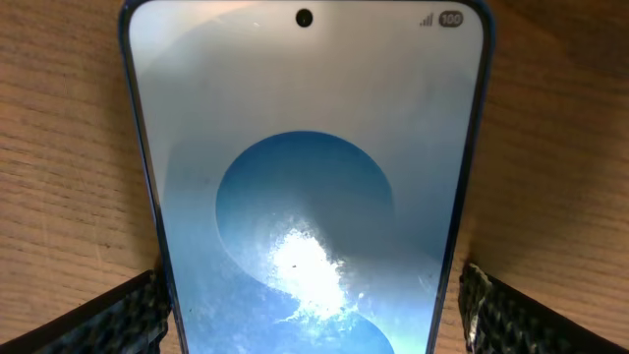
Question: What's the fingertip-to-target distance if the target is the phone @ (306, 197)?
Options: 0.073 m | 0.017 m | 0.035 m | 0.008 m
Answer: 0.035 m

